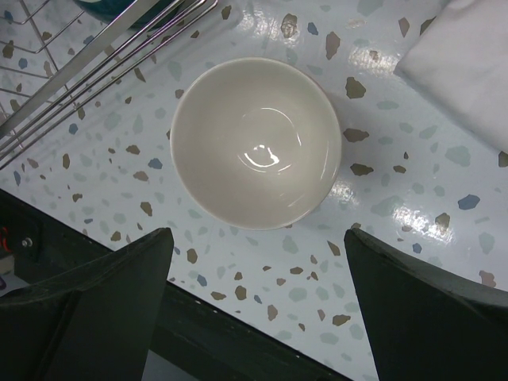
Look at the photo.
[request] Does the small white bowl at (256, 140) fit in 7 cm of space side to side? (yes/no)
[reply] No.
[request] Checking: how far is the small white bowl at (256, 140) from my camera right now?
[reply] 26.7 cm.
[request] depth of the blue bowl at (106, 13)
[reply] 25.4 cm.
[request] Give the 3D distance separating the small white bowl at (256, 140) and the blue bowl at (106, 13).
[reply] 16.1 cm.
